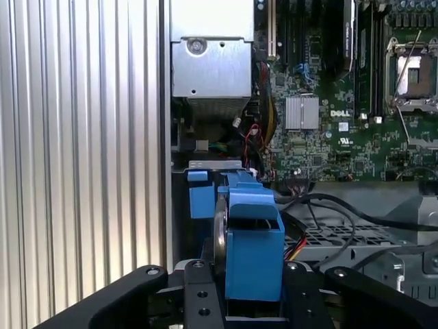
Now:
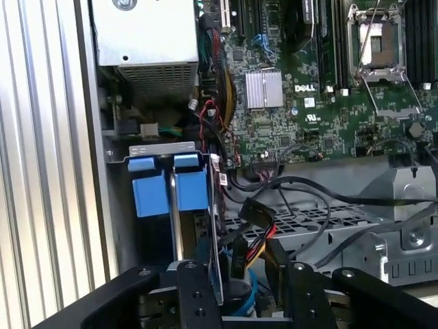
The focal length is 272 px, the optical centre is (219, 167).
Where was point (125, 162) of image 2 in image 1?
[185, 173]
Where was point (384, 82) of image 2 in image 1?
[419, 112]
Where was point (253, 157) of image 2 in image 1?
[287, 173]
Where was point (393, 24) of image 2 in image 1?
[432, 57]
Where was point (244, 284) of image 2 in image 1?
hidden
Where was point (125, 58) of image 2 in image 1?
[193, 91]
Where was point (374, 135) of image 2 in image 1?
[405, 161]
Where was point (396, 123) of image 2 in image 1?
[429, 151]
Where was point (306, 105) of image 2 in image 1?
[340, 129]
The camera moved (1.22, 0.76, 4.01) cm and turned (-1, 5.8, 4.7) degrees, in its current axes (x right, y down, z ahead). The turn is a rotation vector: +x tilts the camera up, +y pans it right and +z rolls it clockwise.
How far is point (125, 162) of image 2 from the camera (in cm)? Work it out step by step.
In image 1: (185, 173)
Lens distortion: small
Corrected for the turn = (185, 173) rotated by (1, -5.8, -4.7) degrees = (157, 172)
Parallax in x = 157 - 125 = 32 px
Pixels from centre = 157 - 219 = -62 px
Depth = (focal length * move right - pixels from centre * move ahead) / parallax = (272 * 1.22 - (-62) * 4.01) / 32 = (331.84 - (-248.62)) / 32 = 580.46 / 32 = 18.1 cm
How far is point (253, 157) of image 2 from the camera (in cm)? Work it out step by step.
In image 1: (287, 173)
Lens distortion: small
Corrected for the turn = (287, 173) rotated by (1, -5.8, -4.7) degrees = (258, 164)
Parallax in y = 164 - 157 = 7 px, too small to triangulate
Depth ≈ 33.1 cm
